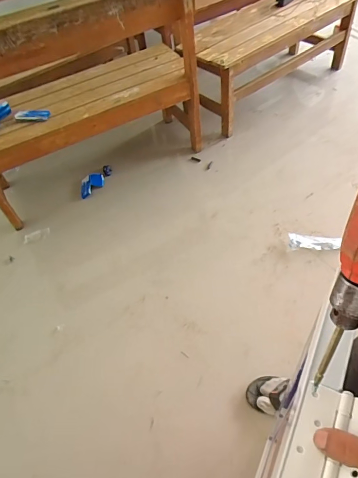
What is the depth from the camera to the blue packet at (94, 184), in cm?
175.4
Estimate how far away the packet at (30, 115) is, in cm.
146.1
